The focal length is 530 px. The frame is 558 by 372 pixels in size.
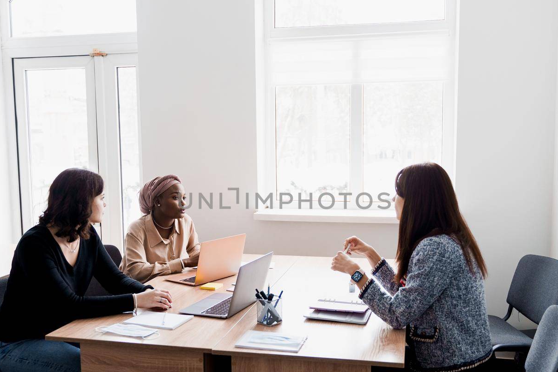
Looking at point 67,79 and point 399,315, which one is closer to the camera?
point 399,315

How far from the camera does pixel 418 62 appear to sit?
12.9ft

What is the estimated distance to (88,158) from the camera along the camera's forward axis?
4.60m

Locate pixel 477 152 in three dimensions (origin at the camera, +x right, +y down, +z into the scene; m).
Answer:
(1.34, -0.23, 3.59)

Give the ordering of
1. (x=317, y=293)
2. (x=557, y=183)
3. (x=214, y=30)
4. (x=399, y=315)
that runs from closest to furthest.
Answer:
(x=399, y=315) → (x=317, y=293) → (x=557, y=183) → (x=214, y=30)

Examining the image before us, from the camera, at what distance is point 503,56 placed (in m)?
3.53

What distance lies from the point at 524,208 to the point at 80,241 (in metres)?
2.77

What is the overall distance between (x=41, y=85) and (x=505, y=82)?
3.77 meters

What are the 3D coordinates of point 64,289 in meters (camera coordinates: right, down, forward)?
(-0.87, 0.42, 2.16)

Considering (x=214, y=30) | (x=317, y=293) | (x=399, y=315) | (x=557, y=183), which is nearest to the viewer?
(x=399, y=315)

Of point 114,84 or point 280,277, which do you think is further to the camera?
point 114,84

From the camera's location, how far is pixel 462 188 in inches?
143

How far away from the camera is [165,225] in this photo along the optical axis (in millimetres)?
3135

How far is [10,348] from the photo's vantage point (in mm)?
2217

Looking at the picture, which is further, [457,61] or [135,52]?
[135,52]

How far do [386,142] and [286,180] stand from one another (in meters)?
0.84

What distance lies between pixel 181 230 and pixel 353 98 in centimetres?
171

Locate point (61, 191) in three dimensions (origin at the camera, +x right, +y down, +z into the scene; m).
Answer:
(-0.94, 0.02, 2.30)

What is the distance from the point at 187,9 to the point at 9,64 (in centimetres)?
184

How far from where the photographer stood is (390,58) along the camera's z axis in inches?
157

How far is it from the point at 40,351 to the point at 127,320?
41 centimetres

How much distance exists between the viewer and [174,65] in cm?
410

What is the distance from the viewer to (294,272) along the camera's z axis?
117 inches
